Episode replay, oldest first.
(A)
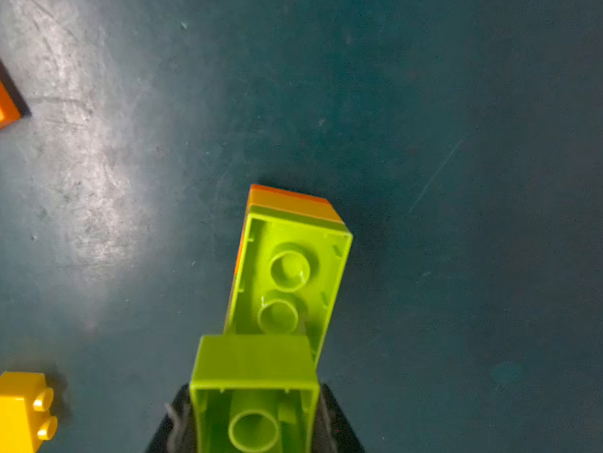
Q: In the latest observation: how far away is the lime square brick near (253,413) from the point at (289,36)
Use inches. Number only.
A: 4.7
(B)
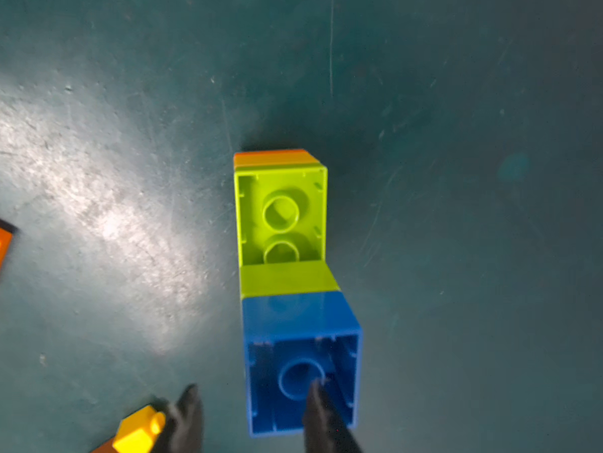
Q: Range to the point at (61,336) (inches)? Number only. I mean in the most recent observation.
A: 6.6
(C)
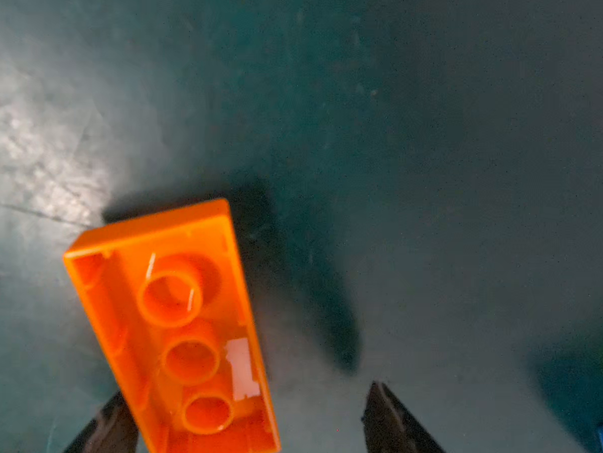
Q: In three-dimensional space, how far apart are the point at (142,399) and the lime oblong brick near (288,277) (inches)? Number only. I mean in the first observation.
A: 4.5
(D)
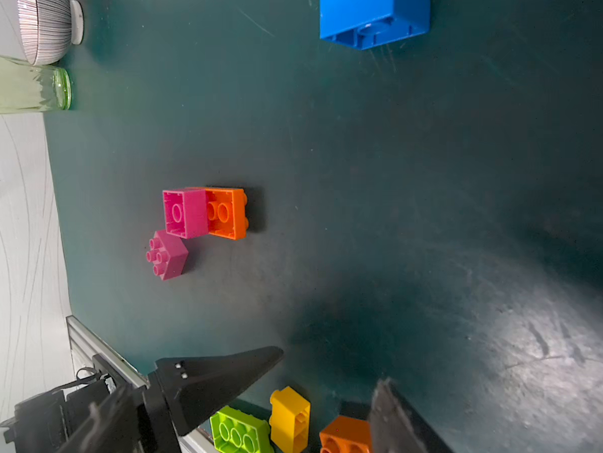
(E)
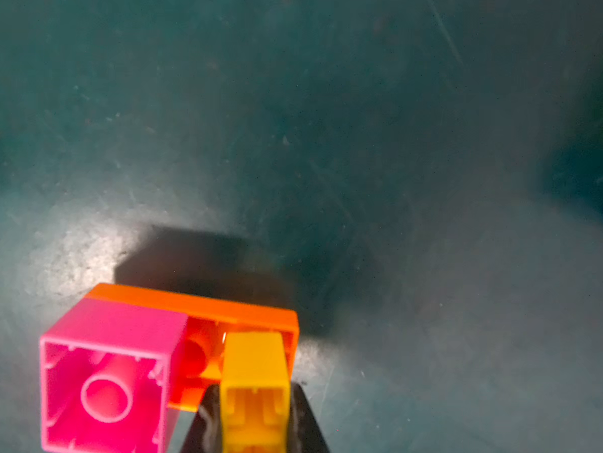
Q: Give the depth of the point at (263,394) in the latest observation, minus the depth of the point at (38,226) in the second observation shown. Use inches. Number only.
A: -2.8
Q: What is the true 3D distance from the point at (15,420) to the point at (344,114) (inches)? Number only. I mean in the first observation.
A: 7.6
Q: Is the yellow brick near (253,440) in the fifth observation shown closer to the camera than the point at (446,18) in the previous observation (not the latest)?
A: Yes.
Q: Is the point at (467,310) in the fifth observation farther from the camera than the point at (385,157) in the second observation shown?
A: No.
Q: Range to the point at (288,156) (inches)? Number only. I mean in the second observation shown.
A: 5.3
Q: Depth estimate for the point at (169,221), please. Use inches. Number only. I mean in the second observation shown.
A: 6.2
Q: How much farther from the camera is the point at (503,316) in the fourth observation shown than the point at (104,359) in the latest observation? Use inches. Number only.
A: 2.7
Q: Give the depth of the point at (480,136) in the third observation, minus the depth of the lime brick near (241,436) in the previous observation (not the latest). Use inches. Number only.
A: -6.7
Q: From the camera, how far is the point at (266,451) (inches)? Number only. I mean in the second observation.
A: 8.5
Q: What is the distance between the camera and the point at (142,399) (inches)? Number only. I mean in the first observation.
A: 6.5
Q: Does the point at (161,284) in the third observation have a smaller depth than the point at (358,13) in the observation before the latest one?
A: Yes.
